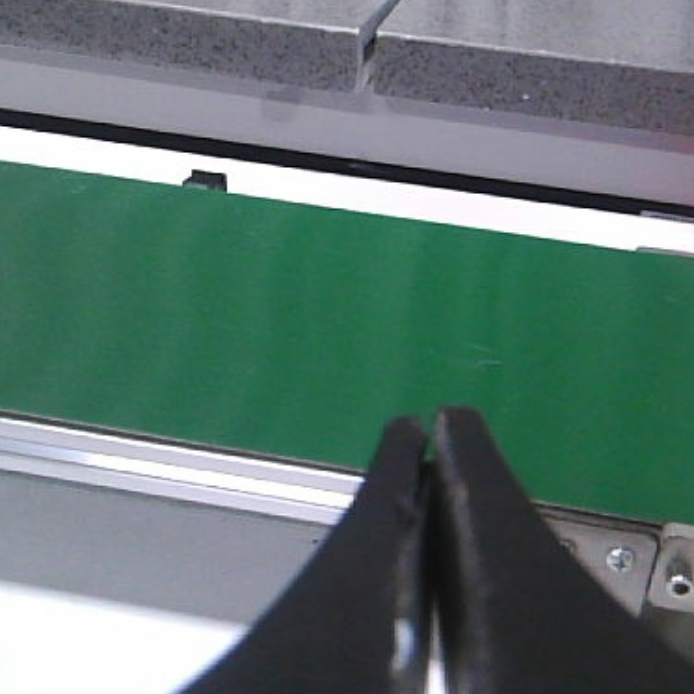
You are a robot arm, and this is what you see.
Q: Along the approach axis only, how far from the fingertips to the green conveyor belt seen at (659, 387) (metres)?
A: 0.165
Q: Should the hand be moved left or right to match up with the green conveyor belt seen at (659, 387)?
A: right
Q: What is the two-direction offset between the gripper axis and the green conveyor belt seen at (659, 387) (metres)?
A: right by 0.072, down by 0.081
